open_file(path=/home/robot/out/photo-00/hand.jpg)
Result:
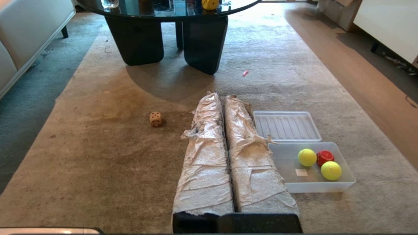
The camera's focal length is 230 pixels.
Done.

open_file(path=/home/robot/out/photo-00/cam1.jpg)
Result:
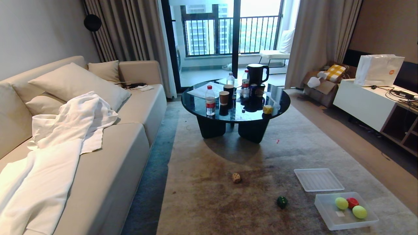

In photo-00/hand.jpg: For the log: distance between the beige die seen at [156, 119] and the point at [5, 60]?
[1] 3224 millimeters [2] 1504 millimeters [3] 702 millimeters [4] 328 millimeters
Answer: 3
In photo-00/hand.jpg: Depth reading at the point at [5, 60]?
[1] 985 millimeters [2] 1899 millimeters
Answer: 1
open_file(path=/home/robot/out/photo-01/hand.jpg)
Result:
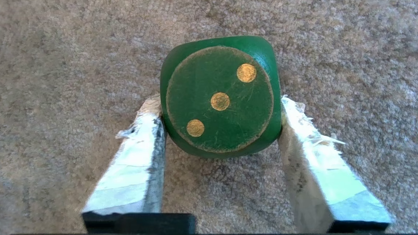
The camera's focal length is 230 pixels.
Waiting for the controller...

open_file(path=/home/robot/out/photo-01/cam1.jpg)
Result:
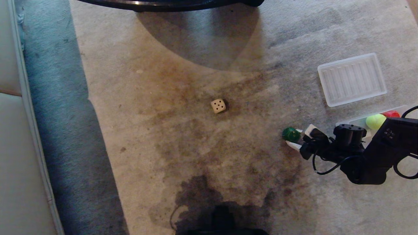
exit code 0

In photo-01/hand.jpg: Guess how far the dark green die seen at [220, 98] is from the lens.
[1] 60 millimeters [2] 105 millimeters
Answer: 2
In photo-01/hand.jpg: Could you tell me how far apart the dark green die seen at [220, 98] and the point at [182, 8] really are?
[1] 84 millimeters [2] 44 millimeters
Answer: 1
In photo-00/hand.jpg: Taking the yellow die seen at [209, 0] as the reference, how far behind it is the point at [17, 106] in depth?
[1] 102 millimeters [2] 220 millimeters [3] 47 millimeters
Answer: 2
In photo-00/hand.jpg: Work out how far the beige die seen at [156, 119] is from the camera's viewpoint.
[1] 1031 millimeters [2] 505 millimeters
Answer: 1
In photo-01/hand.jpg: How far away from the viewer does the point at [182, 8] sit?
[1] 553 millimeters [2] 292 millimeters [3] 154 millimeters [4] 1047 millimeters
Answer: 3
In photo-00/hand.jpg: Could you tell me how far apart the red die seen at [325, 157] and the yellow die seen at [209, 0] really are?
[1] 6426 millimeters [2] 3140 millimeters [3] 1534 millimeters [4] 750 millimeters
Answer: 4
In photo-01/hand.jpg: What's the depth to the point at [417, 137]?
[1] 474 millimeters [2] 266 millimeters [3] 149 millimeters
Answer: 3
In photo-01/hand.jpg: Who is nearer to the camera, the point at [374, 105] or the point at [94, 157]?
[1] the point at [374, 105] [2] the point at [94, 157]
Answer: 1
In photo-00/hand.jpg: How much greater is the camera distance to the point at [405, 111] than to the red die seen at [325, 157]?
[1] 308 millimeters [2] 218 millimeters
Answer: 1
